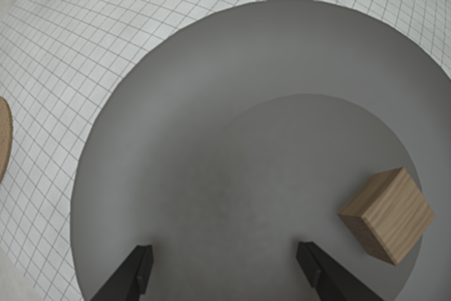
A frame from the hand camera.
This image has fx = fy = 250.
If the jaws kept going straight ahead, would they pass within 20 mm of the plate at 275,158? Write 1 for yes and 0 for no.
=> 0
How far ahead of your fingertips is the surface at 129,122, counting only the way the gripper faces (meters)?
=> 0.030 m.
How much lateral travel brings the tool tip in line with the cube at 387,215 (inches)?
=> Right 2.5 in.
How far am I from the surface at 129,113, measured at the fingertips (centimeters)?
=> 7.9 cm.
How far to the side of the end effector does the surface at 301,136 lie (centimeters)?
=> Right 3.9 cm.
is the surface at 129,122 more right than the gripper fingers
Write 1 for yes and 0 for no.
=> 0
